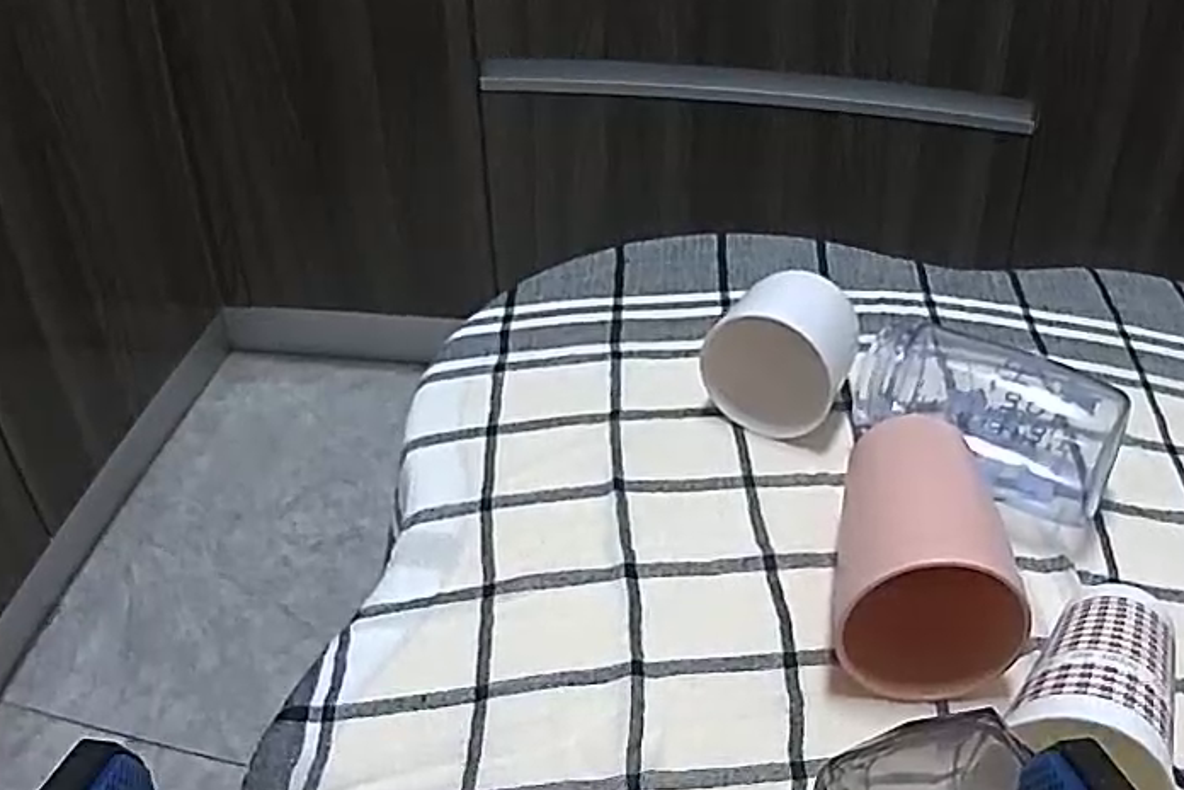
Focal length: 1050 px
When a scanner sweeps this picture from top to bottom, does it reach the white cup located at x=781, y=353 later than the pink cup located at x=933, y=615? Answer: No.
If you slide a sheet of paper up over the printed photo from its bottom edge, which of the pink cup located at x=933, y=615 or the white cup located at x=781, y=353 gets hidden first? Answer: The pink cup.
